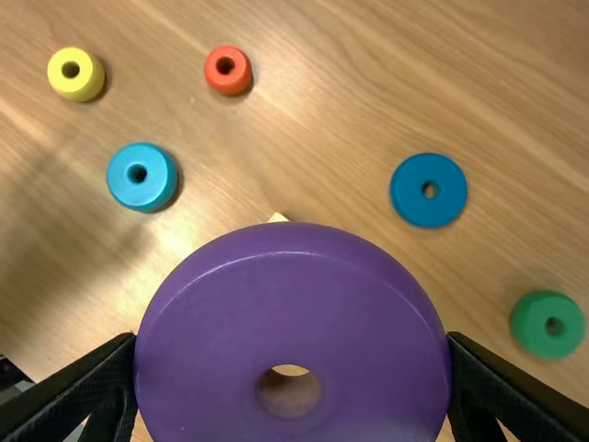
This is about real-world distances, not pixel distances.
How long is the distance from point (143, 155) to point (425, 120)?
0.262 meters

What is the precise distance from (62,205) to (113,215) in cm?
5.2

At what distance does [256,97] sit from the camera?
34.0cm

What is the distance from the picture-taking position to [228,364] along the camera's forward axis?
79 millimetres

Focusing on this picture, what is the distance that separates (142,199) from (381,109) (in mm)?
235

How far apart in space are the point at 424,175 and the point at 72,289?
1.113 ft

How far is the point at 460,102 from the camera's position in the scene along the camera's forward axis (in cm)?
33.4

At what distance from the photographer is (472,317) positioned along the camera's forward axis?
12.68 inches

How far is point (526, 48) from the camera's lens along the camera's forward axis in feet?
1.101

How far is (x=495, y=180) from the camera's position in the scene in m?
0.329

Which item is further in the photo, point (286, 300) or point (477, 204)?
point (477, 204)

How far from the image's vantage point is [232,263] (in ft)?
0.243

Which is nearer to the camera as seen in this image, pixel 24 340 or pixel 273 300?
pixel 273 300

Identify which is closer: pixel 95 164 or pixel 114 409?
pixel 114 409

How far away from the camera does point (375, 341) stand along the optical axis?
77 millimetres

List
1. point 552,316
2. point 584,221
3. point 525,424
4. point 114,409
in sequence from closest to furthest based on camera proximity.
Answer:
point 525,424
point 114,409
point 552,316
point 584,221

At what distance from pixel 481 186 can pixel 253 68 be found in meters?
0.242

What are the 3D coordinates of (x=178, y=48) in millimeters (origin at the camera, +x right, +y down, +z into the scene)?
(-108, -170, 345)

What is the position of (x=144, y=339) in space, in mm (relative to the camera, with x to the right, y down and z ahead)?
(-32, 26, 79)

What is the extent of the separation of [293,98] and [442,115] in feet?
0.464

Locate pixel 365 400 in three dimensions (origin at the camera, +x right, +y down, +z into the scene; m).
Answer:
(0.017, 0.040, 0.080)

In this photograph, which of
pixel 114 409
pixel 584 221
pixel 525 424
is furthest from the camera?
pixel 584 221

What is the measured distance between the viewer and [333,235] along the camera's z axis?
0.080 metres
